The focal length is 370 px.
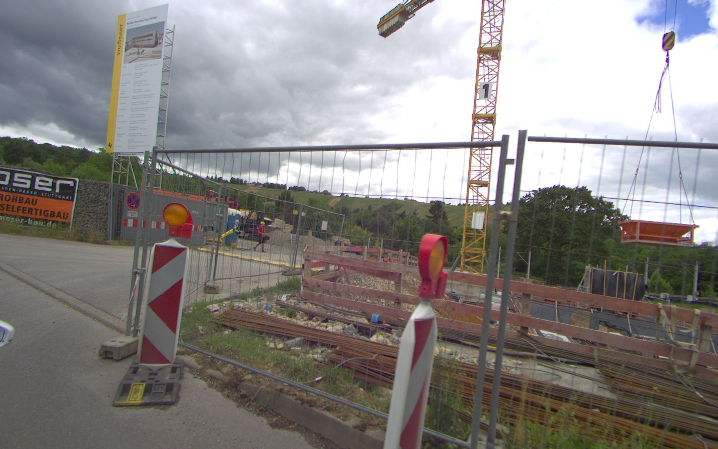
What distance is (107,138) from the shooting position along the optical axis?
15.2 m

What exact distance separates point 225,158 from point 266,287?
5.13 m

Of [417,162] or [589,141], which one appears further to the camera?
[417,162]

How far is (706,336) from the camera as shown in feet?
15.1

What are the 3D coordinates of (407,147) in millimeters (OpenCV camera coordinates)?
(308, -546, 2417)

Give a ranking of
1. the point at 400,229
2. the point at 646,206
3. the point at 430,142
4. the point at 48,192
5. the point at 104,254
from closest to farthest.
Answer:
the point at 646,206 < the point at 430,142 < the point at 104,254 < the point at 48,192 < the point at 400,229

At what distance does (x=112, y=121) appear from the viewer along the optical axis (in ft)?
49.6

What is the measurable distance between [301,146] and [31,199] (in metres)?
13.7

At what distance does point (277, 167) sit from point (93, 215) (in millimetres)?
12412

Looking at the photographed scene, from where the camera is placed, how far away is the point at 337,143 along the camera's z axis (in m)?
2.56

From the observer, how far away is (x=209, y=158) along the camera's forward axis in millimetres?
3332

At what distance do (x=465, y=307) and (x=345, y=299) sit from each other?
19.7ft

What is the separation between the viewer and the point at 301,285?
809 cm

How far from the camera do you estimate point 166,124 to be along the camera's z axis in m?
14.6

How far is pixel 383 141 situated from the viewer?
236 centimetres

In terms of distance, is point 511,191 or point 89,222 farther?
point 89,222

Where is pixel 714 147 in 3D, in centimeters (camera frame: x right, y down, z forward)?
(168, -40, 175)

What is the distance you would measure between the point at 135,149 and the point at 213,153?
1366 cm

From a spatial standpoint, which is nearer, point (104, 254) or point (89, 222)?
point (104, 254)

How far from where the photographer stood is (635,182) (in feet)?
63.4

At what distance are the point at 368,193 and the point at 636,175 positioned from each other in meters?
22.1

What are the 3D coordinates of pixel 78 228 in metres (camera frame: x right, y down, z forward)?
(-9.14, -0.18, 11.94)

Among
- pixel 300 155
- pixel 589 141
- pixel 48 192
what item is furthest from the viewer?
pixel 48 192
